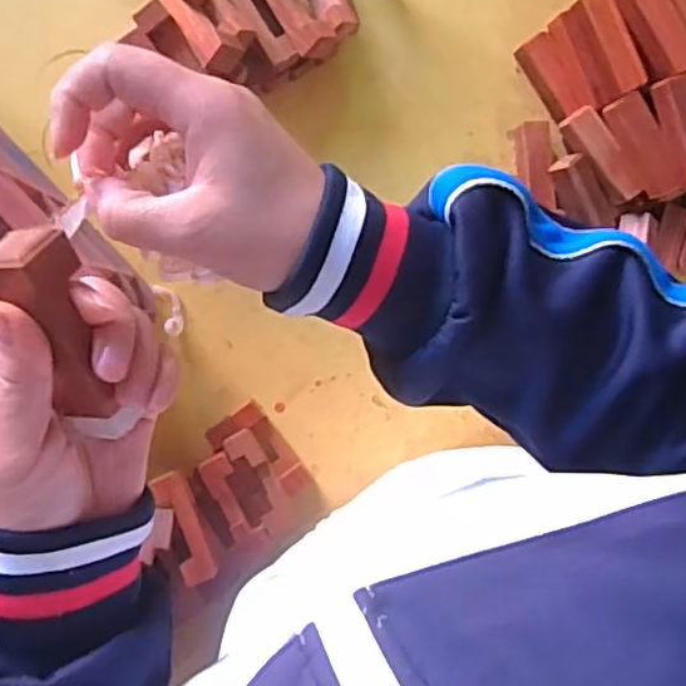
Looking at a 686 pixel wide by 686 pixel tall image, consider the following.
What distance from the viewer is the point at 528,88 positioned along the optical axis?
0.590 meters

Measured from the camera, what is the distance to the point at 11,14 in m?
0.552

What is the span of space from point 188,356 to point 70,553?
1.031 ft

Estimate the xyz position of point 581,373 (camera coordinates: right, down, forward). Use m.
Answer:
(0.091, 0.011, 0.289)

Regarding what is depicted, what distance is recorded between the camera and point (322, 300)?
27.5 cm

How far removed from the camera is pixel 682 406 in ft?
0.965

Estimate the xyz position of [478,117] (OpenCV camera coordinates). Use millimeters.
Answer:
(108, -183, 593)

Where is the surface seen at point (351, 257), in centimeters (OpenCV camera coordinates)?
(0.3, -3.1, 26.6)

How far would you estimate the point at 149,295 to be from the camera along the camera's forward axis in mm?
563

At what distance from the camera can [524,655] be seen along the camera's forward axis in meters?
0.216

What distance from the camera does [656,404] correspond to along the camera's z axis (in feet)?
0.961

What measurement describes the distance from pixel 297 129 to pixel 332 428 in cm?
23.9

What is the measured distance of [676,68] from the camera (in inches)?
20.47

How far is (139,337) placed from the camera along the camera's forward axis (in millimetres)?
271
